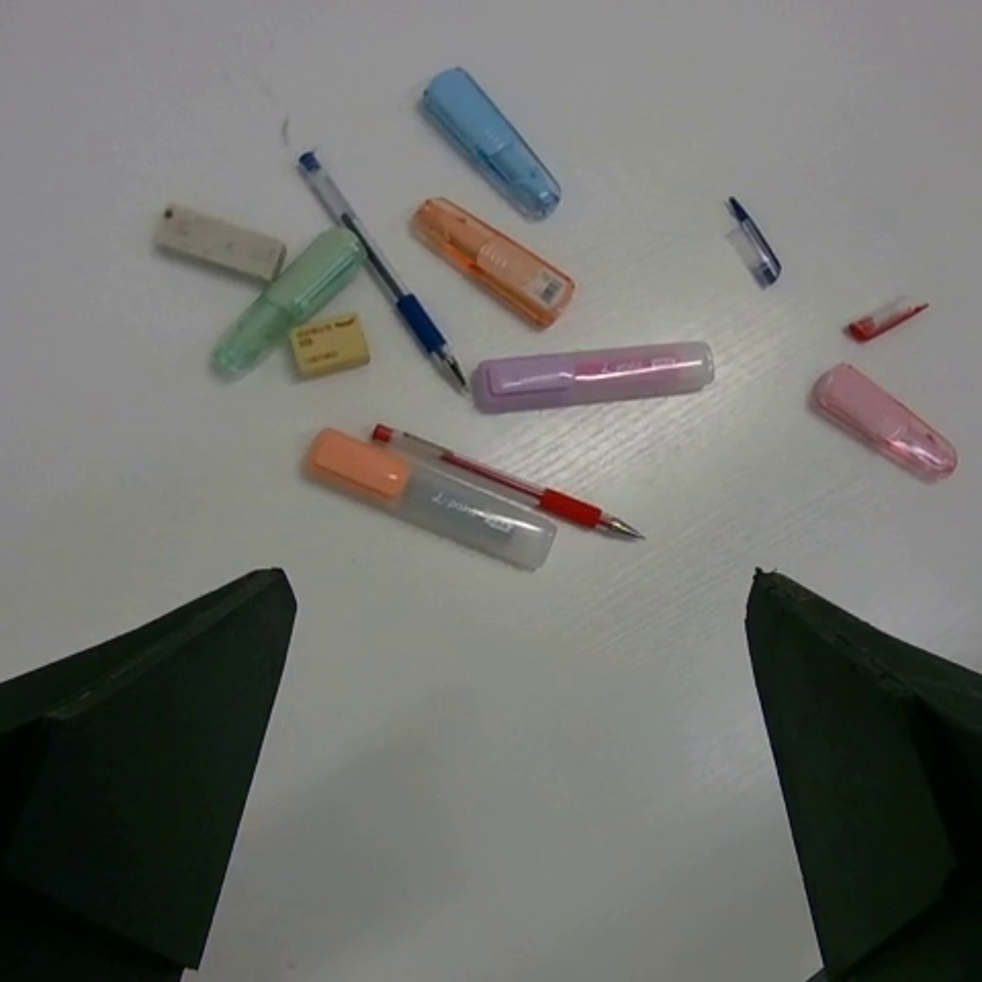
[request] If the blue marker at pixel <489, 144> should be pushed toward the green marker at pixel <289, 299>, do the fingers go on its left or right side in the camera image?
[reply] right
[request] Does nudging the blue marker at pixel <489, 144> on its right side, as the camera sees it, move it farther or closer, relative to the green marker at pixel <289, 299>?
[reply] closer
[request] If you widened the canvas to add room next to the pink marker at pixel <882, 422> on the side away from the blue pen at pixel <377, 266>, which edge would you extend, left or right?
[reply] right
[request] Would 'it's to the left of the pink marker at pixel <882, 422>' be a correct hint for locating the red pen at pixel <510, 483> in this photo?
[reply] yes
